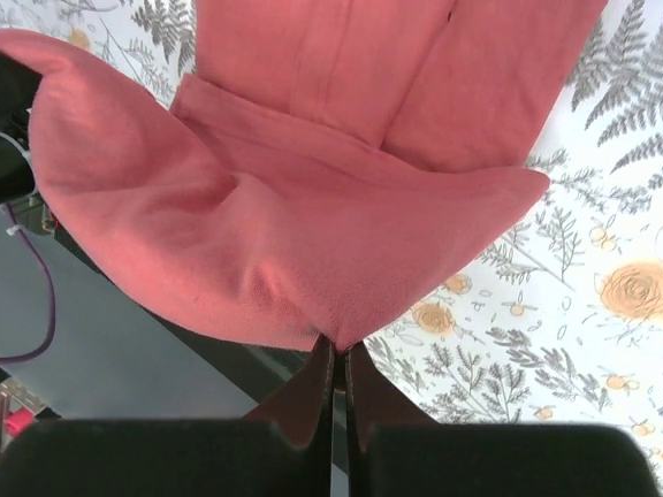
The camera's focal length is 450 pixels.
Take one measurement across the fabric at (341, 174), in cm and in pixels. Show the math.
Physical size ~ 25.6 cm
Edges: (37, 174), (542, 174)
Size in the image = 542 - 37 = 505 px
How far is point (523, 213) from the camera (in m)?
0.235
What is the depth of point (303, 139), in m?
0.303
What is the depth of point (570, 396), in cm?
34.8
